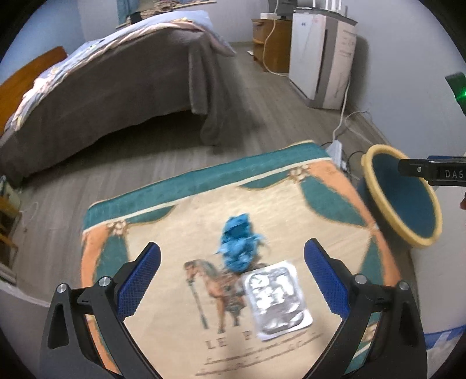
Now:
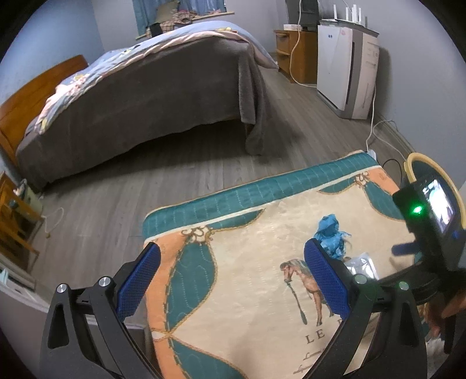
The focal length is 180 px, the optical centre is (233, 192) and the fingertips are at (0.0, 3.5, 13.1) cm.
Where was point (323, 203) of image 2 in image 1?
[242, 200]
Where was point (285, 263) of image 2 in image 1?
[189, 263]
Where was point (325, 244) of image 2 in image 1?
[226, 247]
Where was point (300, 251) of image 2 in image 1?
[206, 251]
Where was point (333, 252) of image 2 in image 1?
[235, 258]
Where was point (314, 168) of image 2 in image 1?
[240, 161]
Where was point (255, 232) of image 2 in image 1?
[165, 228]
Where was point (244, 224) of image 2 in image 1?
[156, 220]
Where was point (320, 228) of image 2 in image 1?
[224, 229]
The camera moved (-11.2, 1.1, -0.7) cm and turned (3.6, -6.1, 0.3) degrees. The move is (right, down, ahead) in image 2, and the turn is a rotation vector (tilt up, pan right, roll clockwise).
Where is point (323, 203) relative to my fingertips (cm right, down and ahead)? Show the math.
Match in image 1: (242, 200)
Lens distortion: too large to triangulate
Estimated depth ≈ 28.3 cm
Right of the camera ≈ 15.4 cm
Down from the camera ≈ 1.9 cm
Offset = (right, down, depth) - fingertips = (15.4, 1.9, 28.3) - (0.0, 3.5, 13.1) = (15.4, -1.6, 15.2) cm
Between the fingers? no
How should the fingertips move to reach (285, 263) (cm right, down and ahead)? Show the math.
Match in image 1: (189, 263)
Lens distortion: too large to triangulate
Estimated depth ≈ 23.8 cm
Right of the camera ≈ 7.5 cm
Down from the camera ≈ 10.3 cm
Offset = (right, down, depth) - fingertips = (7.5, 10.3, 23.8) - (0.0, 3.5, 13.1) = (7.5, 6.8, 10.7) cm
Between the fingers? no
